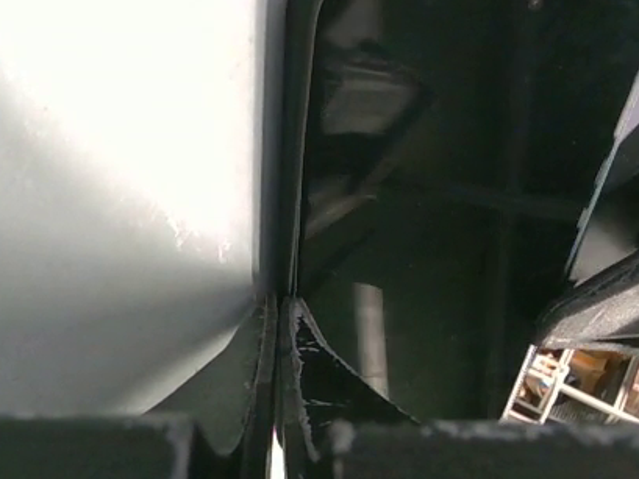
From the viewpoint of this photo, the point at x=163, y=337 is 4.7 inches away.
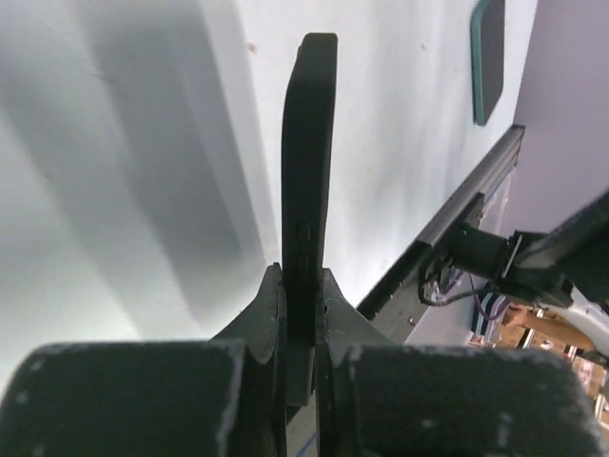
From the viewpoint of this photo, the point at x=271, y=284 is 4.8 inches away.
